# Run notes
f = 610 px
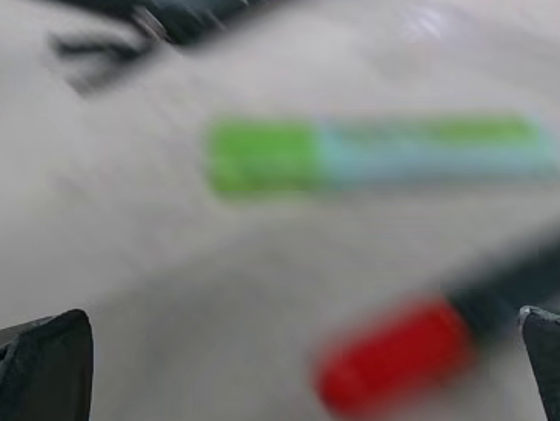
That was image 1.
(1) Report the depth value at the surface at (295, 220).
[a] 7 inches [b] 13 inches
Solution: a
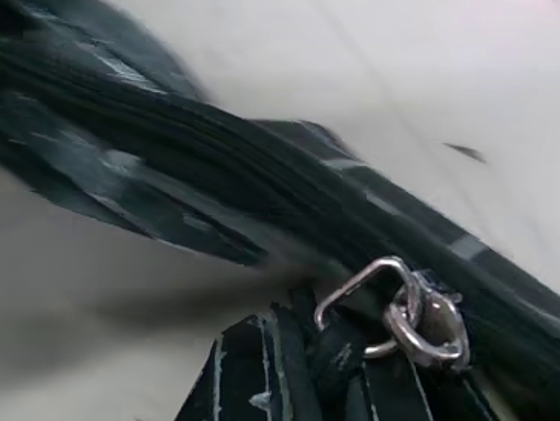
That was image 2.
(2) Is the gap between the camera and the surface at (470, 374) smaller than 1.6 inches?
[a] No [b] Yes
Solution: a
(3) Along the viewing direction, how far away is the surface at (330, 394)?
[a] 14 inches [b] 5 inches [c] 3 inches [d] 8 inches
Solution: c
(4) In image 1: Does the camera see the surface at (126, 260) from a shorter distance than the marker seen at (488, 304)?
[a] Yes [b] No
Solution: b
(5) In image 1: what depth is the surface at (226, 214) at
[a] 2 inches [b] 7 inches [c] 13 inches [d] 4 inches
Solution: b
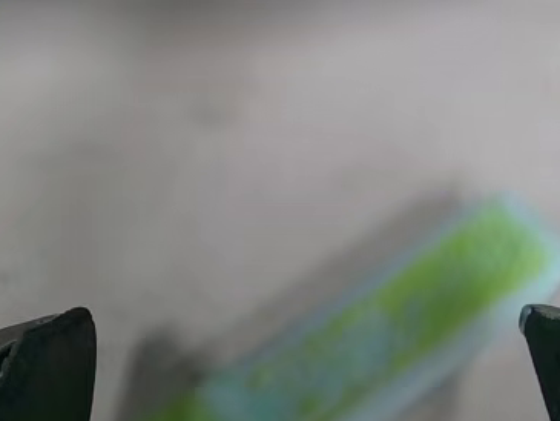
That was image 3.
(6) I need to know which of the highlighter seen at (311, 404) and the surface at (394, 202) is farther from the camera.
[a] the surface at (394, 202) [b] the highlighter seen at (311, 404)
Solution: a
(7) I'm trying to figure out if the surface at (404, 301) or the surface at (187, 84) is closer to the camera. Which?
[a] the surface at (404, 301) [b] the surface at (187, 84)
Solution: a
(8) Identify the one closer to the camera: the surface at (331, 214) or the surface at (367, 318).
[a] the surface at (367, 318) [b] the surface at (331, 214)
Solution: a
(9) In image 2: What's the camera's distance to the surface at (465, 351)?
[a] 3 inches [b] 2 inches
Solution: a
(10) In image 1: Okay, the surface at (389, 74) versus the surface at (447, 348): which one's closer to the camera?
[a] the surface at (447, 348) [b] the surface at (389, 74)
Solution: a
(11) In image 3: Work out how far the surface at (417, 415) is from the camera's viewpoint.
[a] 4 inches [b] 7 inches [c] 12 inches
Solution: a
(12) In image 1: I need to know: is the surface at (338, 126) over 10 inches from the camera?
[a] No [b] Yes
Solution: a
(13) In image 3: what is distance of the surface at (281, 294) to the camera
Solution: 5 inches
